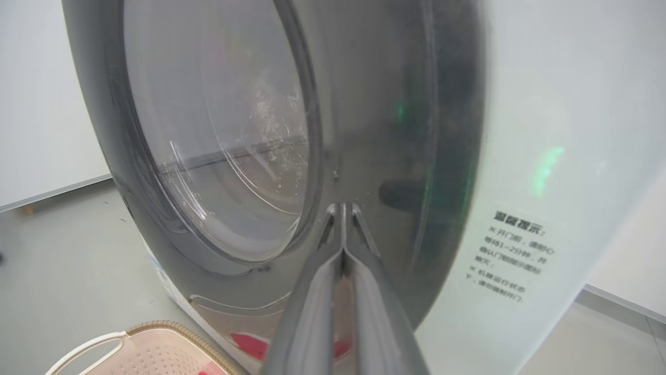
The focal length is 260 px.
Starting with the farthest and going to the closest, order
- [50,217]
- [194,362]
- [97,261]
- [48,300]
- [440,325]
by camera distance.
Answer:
[50,217] > [97,261] > [48,300] > [194,362] > [440,325]

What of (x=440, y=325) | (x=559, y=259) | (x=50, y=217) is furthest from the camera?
(x=50, y=217)

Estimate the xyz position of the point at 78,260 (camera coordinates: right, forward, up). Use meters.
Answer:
(-0.640, 0.638, -0.193)

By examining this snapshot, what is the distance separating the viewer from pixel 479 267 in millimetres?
104

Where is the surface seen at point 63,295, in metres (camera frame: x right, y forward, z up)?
(-0.587, 0.544, -0.243)

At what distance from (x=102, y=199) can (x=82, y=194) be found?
3.45 inches

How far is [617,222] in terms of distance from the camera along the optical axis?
8.4cm

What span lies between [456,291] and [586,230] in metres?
0.052

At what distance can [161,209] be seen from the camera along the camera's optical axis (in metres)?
0.328

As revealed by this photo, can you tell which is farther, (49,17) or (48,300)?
(49,17)

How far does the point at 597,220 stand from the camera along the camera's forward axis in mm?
86

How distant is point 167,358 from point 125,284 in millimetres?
332

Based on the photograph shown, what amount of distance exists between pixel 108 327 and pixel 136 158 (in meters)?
0.419

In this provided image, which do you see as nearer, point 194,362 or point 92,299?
point 194,362

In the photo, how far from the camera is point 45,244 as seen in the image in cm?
66.3

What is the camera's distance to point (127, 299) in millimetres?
562

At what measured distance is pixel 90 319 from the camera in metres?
0.509

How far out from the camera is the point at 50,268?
1.972 ft

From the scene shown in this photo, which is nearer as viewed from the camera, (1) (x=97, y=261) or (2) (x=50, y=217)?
(1) (x=97, y=261)

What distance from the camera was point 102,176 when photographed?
0.945 m

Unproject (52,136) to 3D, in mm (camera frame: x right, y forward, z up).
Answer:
(-864, 774, 151)

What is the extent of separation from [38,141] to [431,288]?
44.96 inches

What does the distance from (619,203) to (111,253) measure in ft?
3.003
